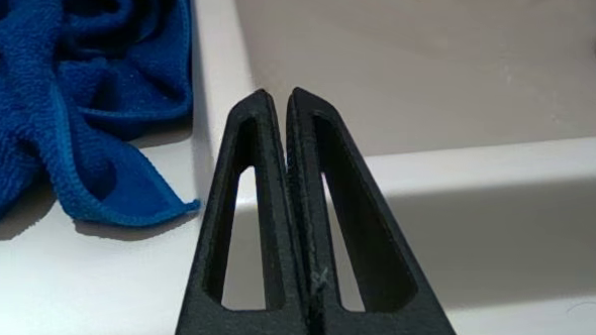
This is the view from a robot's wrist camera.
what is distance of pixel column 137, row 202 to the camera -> About 22.8 centimeters.
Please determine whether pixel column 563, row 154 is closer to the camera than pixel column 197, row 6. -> Yes
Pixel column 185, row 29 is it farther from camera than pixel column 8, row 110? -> Yes
